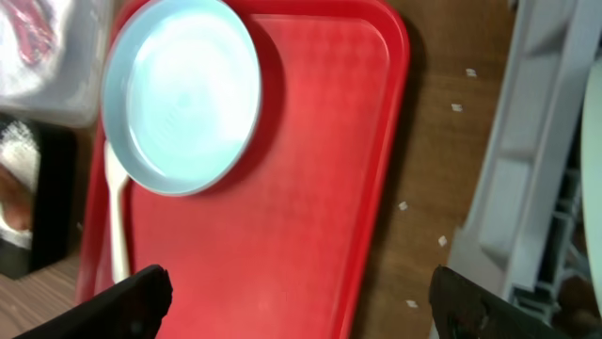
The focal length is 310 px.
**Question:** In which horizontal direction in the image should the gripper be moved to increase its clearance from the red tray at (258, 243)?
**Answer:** right

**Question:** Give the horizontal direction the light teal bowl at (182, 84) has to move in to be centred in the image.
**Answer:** right

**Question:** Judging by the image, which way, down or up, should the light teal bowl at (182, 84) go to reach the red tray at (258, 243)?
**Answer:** down

